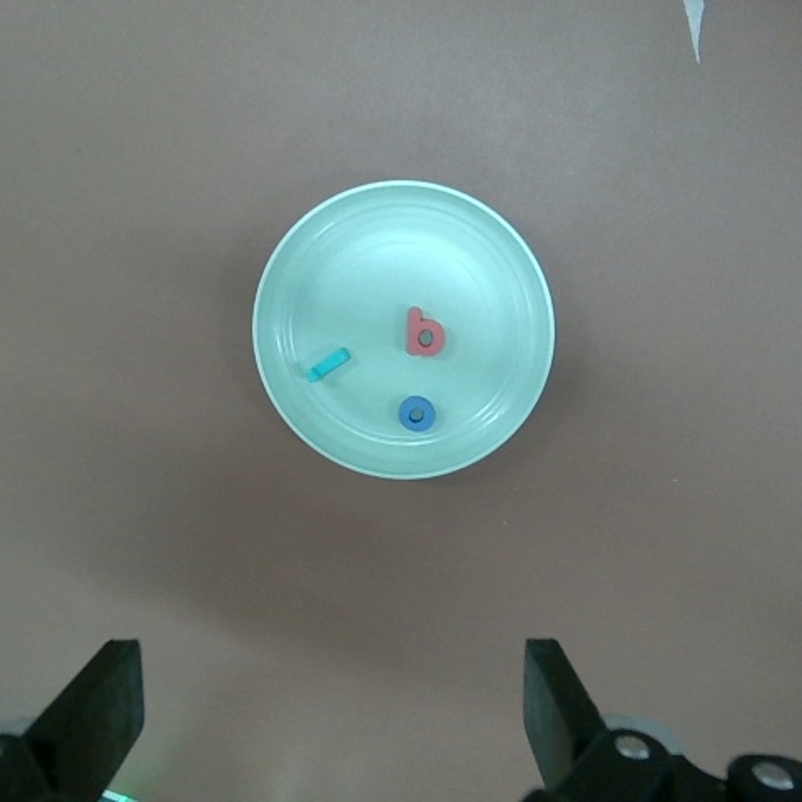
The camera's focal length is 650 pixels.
Where does the green plate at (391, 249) lie vertically with respect to the gripper's line of approach, according to the wrist camera? I need it in inches. Digits only. Count up as positive.

5.6

What's the remaining forward stroke to the green plate? I need it in inches. Digits only.

10.9

is the green plate more right than the gripper fingers
Return a boolean.

True

